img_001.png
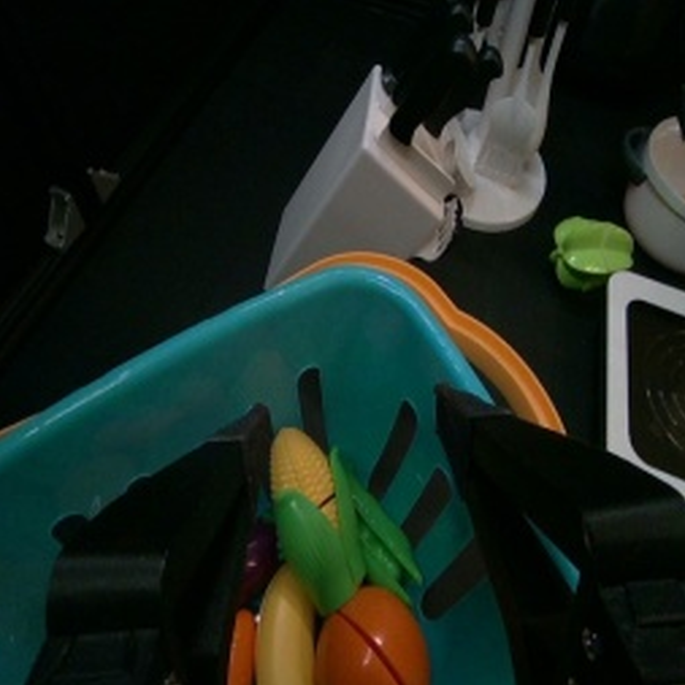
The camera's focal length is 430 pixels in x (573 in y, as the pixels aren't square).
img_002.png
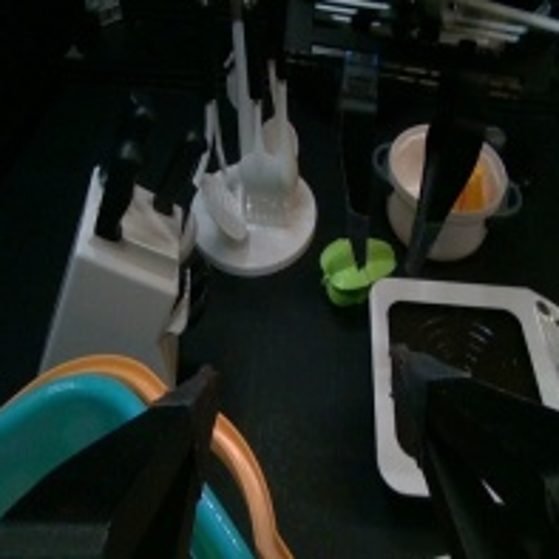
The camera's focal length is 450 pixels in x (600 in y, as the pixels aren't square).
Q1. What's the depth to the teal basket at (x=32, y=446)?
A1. 0.224 m.

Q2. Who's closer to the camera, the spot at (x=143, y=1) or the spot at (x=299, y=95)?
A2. The spot at (x=299, y=95).

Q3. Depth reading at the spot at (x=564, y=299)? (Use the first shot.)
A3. 0.373 m.

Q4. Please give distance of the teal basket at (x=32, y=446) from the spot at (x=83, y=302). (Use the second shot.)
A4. 0.080 m.

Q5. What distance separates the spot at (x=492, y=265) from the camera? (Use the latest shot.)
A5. 0.447 m.

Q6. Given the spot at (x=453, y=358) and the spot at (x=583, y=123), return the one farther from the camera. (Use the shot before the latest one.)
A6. The spot at (x=583, y=123).

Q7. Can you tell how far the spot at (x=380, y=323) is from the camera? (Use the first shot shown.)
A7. 0.214 m.

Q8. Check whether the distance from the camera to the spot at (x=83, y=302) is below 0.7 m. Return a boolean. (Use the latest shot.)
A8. True

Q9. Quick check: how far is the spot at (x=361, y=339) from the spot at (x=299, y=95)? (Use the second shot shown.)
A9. 0.324 m.

